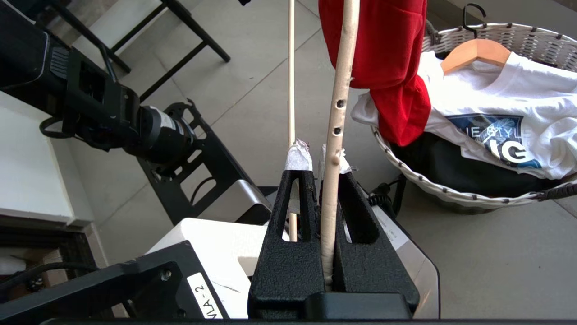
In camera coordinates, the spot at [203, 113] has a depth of 1170 mm.
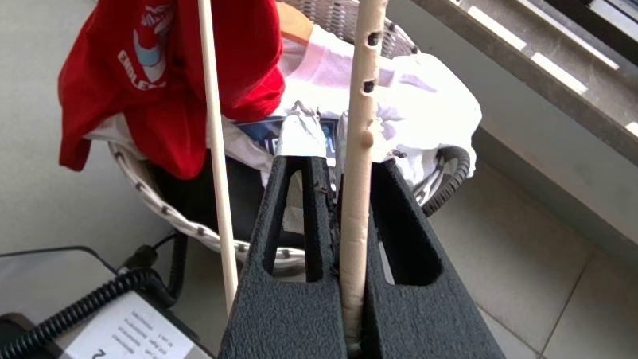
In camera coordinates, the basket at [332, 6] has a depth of 648 mm.
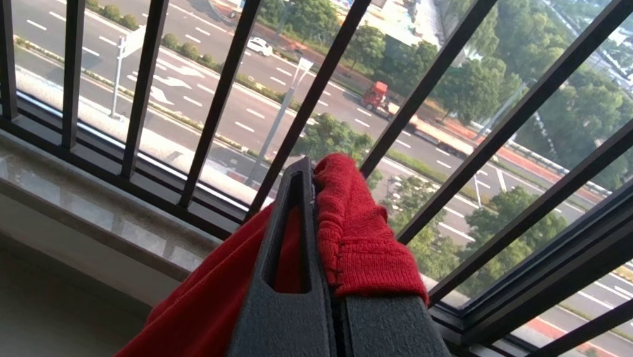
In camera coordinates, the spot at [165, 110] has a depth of 785 mm.
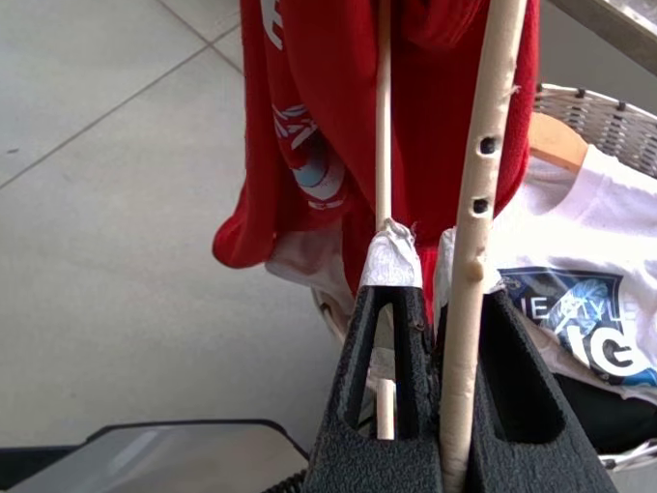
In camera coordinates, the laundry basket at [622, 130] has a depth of 574 mm.
